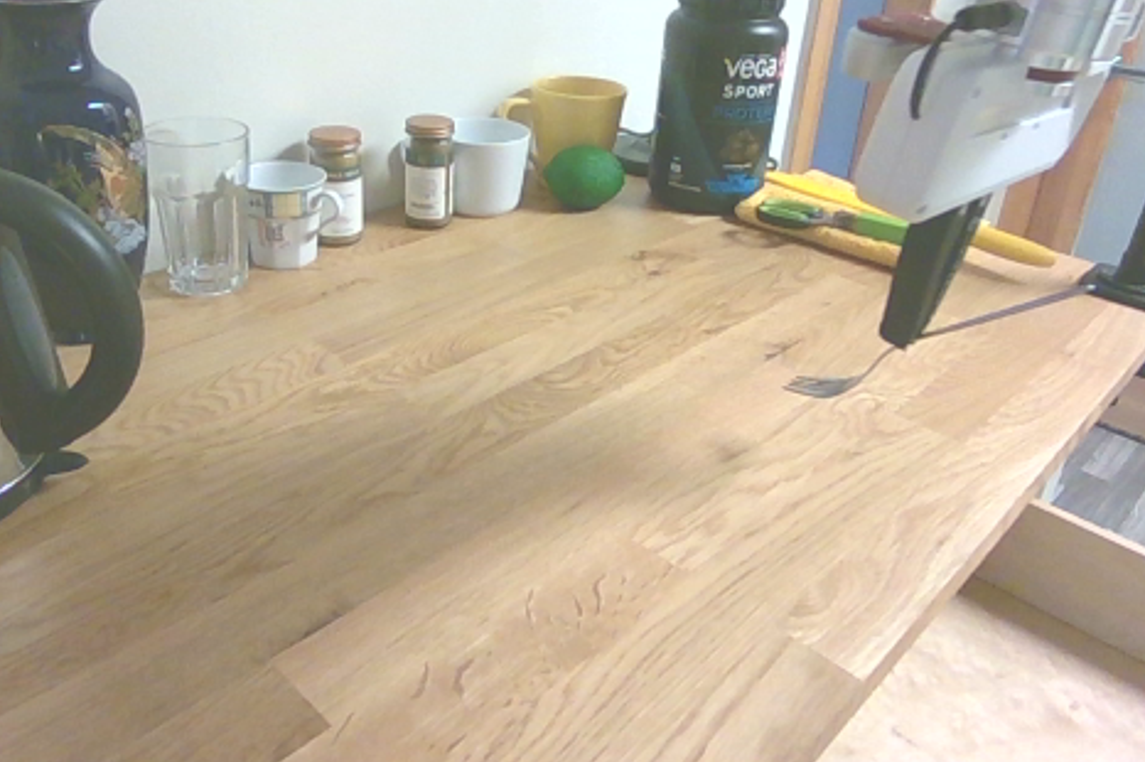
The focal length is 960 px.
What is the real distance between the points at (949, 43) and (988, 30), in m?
0.037
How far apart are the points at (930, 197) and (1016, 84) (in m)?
0.073
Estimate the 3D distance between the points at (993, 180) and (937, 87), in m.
0.101
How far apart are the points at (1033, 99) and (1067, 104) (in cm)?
6.0
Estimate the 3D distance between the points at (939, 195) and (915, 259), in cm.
8.3
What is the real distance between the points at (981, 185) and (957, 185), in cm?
3.5
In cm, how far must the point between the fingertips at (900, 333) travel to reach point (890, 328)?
0.9
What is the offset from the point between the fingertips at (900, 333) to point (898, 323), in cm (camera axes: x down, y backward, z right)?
-0.6, 0.9, -0.5
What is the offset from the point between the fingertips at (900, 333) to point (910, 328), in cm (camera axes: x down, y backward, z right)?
-0.4, 1.4, 0.0
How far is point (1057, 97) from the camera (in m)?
0.515
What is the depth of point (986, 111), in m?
0.455
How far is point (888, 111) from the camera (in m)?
0.440
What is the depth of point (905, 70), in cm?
43.5
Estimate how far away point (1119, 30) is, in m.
0.444
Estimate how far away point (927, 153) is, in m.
0.429
